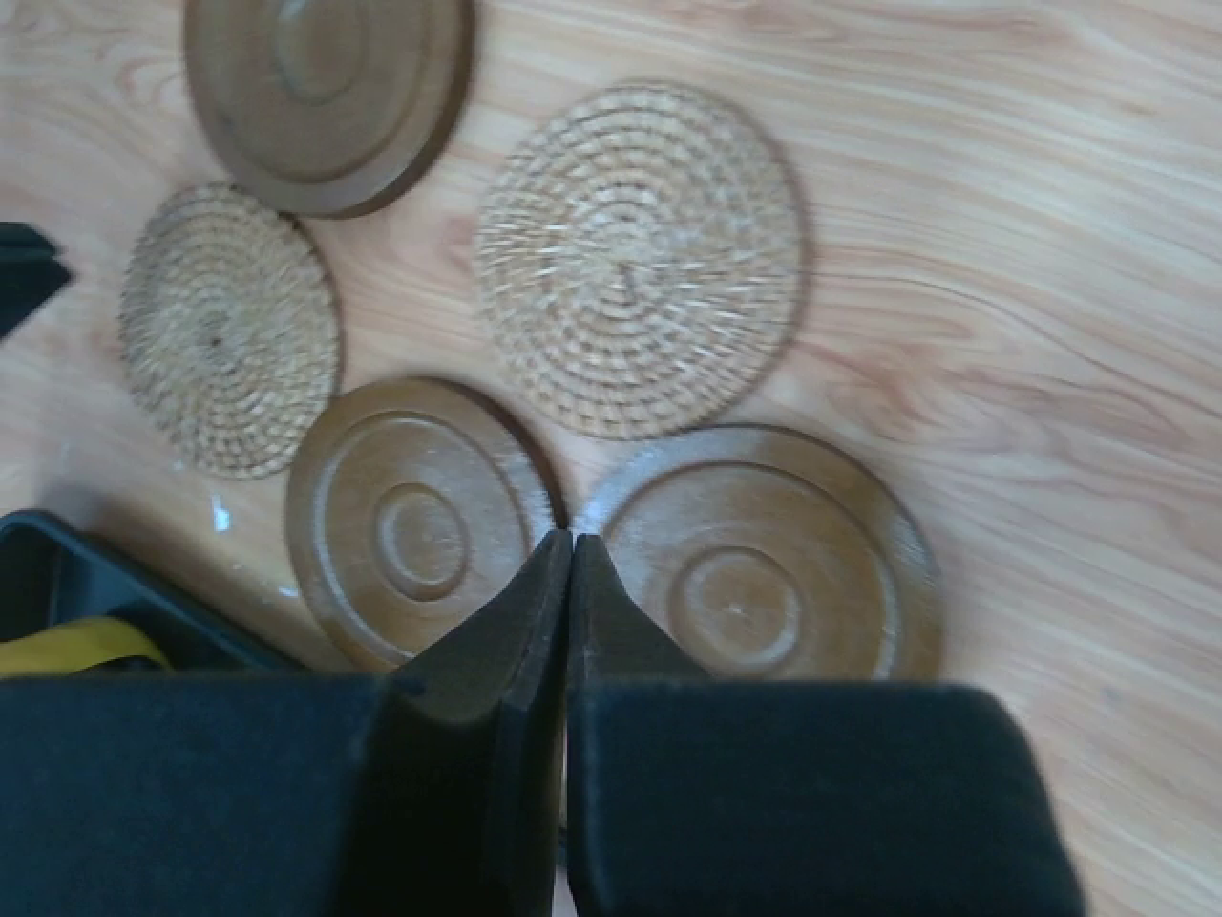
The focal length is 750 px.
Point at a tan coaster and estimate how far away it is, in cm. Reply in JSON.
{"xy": [638, 243], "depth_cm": 20.9}
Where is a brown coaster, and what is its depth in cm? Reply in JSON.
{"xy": [329, 100], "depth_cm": 23.6}
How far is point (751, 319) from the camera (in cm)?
20.2
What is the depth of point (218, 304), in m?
0.277
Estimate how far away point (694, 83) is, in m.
0.199
